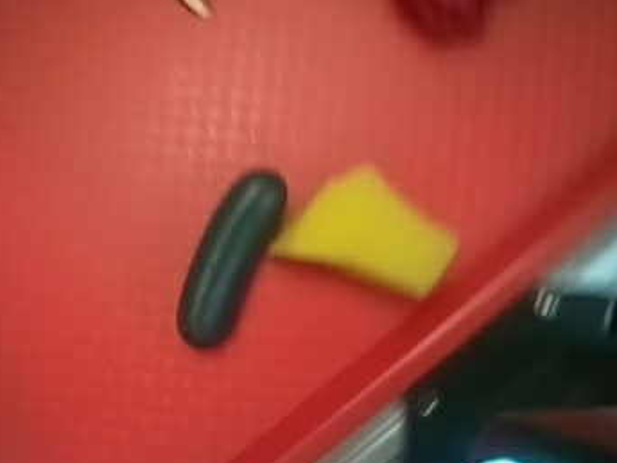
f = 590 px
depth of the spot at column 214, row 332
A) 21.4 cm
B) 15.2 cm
A

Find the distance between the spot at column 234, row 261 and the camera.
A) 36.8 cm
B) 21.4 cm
B

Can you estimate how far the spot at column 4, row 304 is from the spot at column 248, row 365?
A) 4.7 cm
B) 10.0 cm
B

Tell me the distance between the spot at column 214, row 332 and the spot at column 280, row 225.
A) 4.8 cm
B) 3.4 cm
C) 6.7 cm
A

